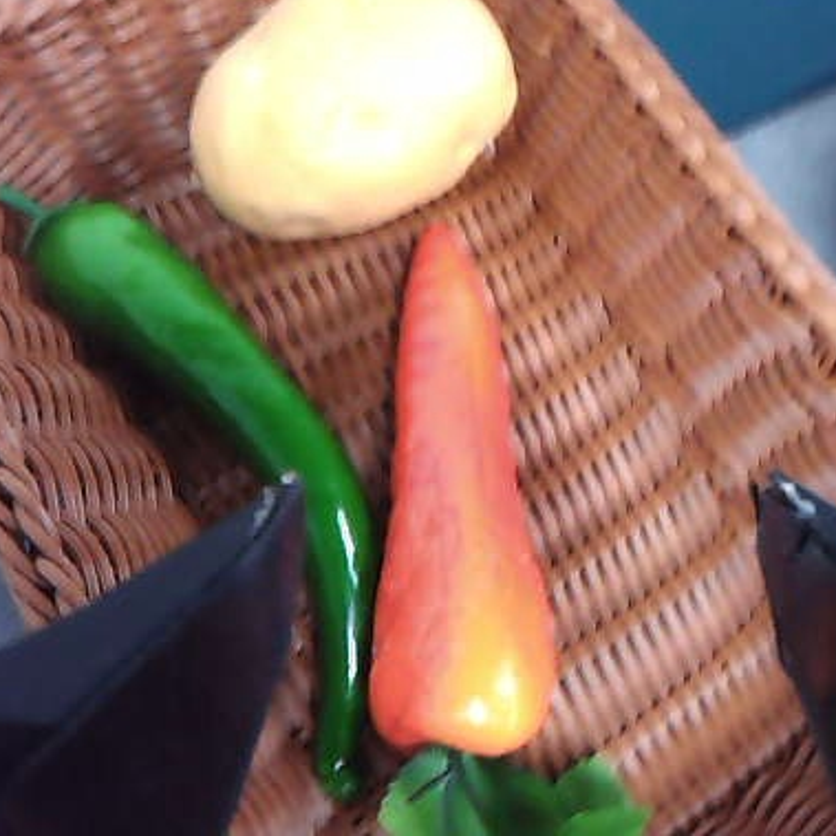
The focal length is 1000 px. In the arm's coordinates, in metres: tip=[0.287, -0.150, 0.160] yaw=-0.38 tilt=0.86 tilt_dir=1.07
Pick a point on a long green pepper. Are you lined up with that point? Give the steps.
Long green pepper: at (113, 274)
Going straight down, the gripper lands at: (461, 681)
Gap right in the image ≈ -0.093 m
Gap up in the image ≈ 0.089 m
Image right, in the arm's axes = (cos(yaw), sin(yaw)) = (cos(-0.38), sin(-0.38)) = (0.929, -0.371)
Image up, in the arm's axes = (-sin(yaw), cos(yaw)) = (0.371, 0.929)
Move = gap right * image right + gap up * image up = -0.093 * (0.929, -0.371) + 0.089 * (0.371, 0.929) = (-0.053, 0.117) m
Target = tip + move = (0.287, -0.150) + (-0.053, 0.117) = (0.234, -0.033) m
Distance to move = sqrt((-0.053)^2 + 0.117^2) = 0.128 m
Lined up (within 0.02 m)? 0.128 >= 0.02, so no
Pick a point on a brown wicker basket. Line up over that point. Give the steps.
Brown wicker basket: at (687, 351)
Going straight down, the gripper lands at: (461, 681)
Gap right in the image ≈ 0.059 m
Gap up in the image ≈ 0.084 m
Image right, in the arm's axes = (cos(yaw), sin(yaw)) = (cos(-0.38), sin(-0.38)) = (0.929, -0.371)
Image up, in the arm's axes = (-sin(yaw), cos(yaw)) = (0.371, 0.929)
Move = gap right * image right + gap up * image up = 0.059 * (0.929, -0.371) + 0.084 * (0.371, 0.929) = (0.086, 0.056) m
Target = tip + move = (0.287, -0.150) + (0.086, 0.056) = (0.373, -0.094) m
Distance to move = sqrt(0.086^2 + 0.056^2) = 0.103 m
Lined up before moving (within 0.02 m)? 0.103 >= 0.02, so no
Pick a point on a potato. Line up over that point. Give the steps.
Potato: at (369, 87)
Going straight down, the gripper lands at: (461, 681)
Gap right in the image ≈ -0.032 m
Gap up in the image ≈ 0.131 m
Image right, in the arm's axes = (cos(yaw), sin(yaw)) = (cos(-0.38), sin(-0.38)) = (0.929, -0.371)
Image up, in the arm's axes = (-sin(yaw), cos(yaw)) = (0.371, 0.929)
Move = gap right * image right + gap up * image up = -0.032 * (0.929, -0.371) + 0.131 * (0.371, 0.929) = (0.019, 0.134) m
Target = tip + move = (0.287, -0.150) + (0.019, 0.134) = (0.306, -0.016) m
Distance to move = sqrt(0.019^2 + 0.134^2) = 0.135 m
Lined up before moving (within 0.02 m)? 0.135 >= 0.02, so no
